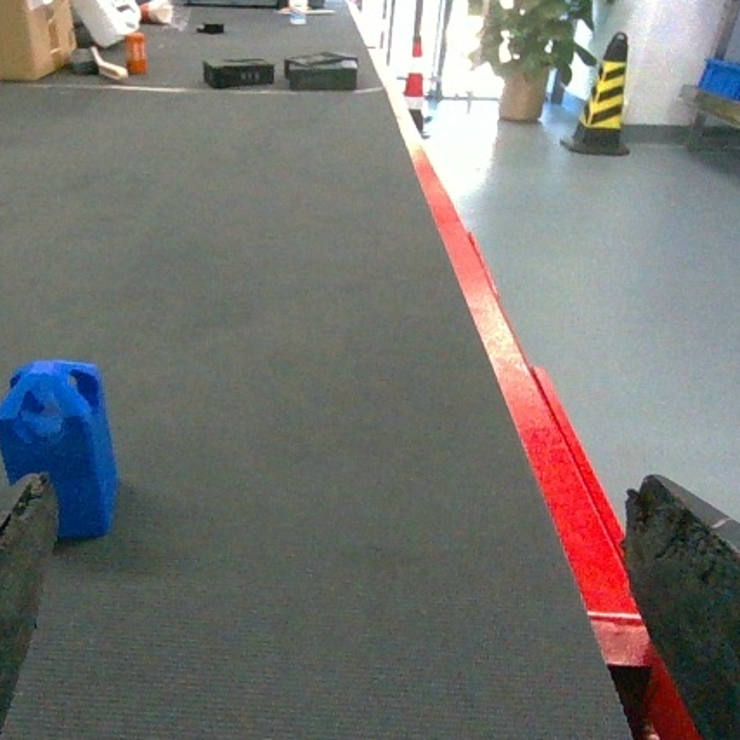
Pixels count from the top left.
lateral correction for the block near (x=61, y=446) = Left 0.11 metres.
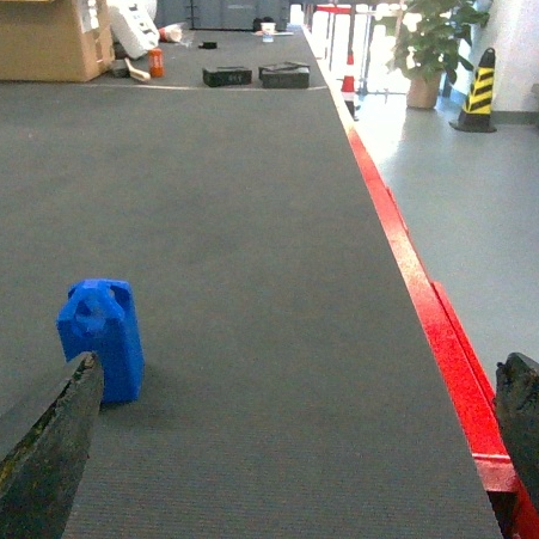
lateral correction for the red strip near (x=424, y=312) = Right 0.16 metres.
